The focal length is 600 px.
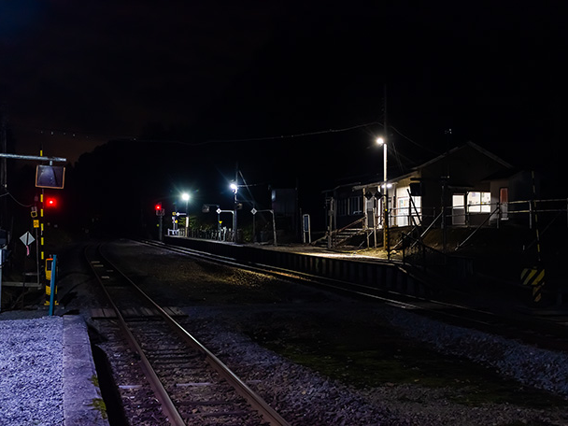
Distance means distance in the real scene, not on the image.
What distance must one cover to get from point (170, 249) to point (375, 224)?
20.7 m

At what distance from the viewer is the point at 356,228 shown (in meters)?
38.5

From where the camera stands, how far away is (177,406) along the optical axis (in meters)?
6.64

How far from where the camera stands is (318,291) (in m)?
18.5

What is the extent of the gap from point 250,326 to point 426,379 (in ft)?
16.9

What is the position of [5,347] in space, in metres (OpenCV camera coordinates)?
(-4.39, 2.11, 9.43)

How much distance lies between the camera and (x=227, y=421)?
614cm

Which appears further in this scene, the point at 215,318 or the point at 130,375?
the point at 215,318

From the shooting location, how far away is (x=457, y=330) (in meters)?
11.3

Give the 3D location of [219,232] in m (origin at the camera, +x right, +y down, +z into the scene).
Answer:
(-5.64, 1.67, 52.21)

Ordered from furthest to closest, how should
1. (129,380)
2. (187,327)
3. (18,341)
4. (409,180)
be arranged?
1. (409,180)
2. (187,327)
3. (18,341)
4. (129,380)

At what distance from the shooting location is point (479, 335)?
10.7 m

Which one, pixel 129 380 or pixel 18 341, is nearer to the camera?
pixel 129 380

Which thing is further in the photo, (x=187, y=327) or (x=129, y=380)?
(x=187, y=327)

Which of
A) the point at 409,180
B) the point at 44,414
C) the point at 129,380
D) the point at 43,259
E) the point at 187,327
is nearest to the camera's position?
the point at 44,414

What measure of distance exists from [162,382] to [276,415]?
7.48 ft

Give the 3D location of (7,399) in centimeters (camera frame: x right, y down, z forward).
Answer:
(-297, 201, 645)

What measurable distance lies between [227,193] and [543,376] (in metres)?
69.2

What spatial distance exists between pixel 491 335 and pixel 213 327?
5.38m

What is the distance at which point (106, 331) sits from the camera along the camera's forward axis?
11669 millimetres

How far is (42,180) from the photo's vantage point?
51.0 feet

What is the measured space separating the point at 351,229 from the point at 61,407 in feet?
105

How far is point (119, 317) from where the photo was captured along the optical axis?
12.8 m
